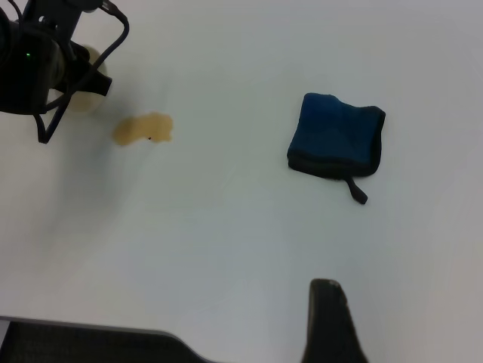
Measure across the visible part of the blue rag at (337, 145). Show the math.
Actual size ~ 10.3 cm
Endpoints: (295, 132), (379, 158)
Size in the image = sqrt((379 - 295)**2 + (158 - 132)**2) = 88 px
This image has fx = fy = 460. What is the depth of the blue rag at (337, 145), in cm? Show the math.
Distance from the camera = focal length * actual size / size in the image = 460 * 10.3 / 88 = 53.8 cm
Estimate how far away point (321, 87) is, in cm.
62.1
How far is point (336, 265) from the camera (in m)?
0.482
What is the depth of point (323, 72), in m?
0.636
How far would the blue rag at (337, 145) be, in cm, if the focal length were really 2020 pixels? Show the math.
Distance from the camera = focal length * actual size / size in the image = 2020 * 10.3 / 88 = 236.4 cm
